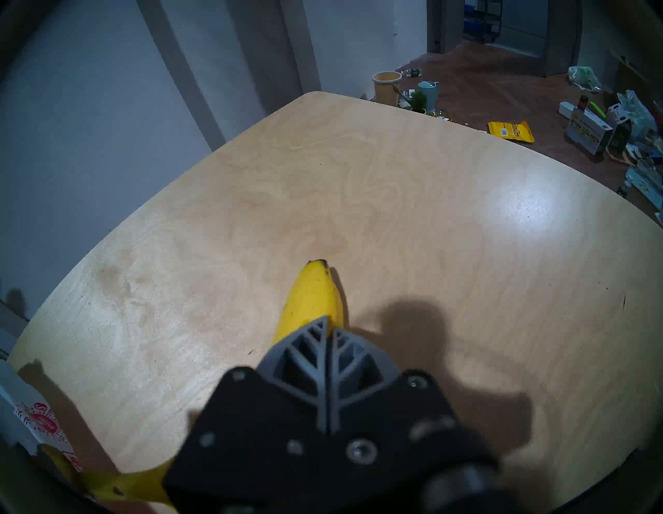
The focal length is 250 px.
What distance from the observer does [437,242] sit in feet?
0.554

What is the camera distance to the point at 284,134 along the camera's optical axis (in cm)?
28.2

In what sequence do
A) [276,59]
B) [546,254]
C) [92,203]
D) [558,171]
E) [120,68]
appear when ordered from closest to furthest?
[546,254]
[558,171]
[120,68]
[92,203]
[276,59]

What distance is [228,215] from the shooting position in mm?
220

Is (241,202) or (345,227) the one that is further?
(241,202)

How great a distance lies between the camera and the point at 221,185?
248mm

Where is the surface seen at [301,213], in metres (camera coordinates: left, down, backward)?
(0.021, -0.036, -0.206)

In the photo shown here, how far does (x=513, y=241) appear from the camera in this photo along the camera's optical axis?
0.521 ft

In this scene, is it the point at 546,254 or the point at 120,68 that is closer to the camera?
the point at 546,254

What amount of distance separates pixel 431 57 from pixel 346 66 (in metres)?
1.598

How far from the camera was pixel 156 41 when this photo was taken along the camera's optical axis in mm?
862

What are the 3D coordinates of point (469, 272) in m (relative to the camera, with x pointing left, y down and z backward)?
(-0.089, 0.010, -0.152)

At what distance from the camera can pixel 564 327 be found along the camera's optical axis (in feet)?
0.400

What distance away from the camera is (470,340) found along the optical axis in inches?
5.14

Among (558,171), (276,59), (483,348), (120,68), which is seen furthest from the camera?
(276,59)

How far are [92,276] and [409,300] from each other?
28.5 centimetres

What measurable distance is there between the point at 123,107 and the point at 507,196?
1224 mm

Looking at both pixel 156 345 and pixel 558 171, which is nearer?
pixel 156 345

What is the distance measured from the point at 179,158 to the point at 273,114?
0.998 metres

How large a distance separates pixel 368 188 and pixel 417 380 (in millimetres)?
167

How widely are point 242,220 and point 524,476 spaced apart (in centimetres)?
25.0

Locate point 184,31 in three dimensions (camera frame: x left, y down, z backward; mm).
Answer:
(660, -1044, -924)

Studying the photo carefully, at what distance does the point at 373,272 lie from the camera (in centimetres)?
16.4
